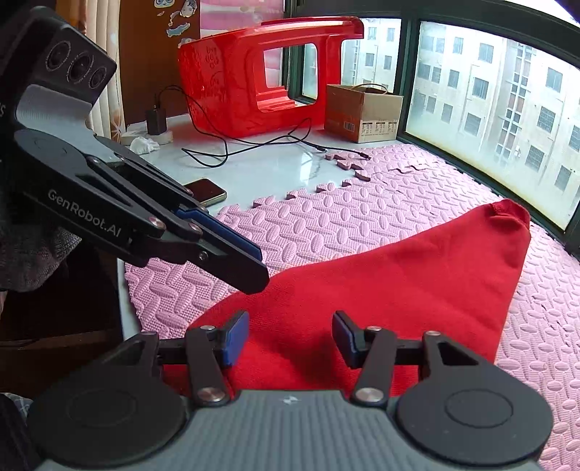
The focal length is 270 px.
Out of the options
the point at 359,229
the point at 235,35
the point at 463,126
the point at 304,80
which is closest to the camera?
the point at 359,229

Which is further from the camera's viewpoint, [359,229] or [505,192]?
[505,192]

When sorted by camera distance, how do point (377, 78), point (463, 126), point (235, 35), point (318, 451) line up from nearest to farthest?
point (318, 451), point (235, 35), point (463, 126), point (377, 78)

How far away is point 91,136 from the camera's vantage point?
128 mm

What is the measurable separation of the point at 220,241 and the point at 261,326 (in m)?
0.076

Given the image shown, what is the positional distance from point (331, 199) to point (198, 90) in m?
0.517

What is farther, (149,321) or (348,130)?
(348,130)

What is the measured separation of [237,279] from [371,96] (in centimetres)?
64.1

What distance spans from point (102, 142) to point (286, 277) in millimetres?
168

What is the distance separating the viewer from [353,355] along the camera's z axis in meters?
0.094

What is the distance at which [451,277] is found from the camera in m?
0.244

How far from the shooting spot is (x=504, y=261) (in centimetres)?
25.4

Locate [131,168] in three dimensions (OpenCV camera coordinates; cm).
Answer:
(-9.5, -5.0, 13.6)

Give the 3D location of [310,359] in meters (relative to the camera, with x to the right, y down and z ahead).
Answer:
(0.013, 0.065, 0.153)

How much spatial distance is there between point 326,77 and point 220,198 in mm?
526

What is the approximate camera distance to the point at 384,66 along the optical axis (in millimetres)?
665

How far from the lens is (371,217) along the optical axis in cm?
36.6

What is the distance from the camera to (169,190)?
15.1 centimetres

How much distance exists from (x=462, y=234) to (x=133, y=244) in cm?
34.6

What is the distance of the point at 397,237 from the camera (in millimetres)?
333

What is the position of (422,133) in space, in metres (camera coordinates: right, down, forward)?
(0.399, -0.350, 0.679)

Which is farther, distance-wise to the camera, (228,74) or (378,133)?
(378,133)

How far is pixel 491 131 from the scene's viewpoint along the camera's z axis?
485 mm
